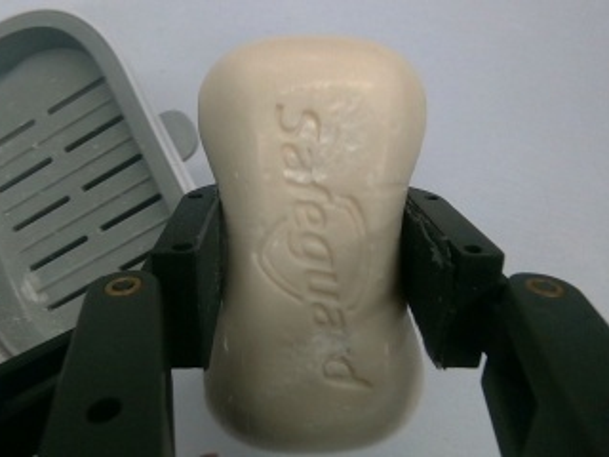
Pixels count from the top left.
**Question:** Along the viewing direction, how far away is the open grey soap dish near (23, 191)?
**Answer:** Around 5.5 inches.

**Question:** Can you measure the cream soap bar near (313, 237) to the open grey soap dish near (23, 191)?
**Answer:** Around 4.8 inches.

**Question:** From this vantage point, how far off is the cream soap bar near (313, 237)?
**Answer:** Around 3.0 inches.

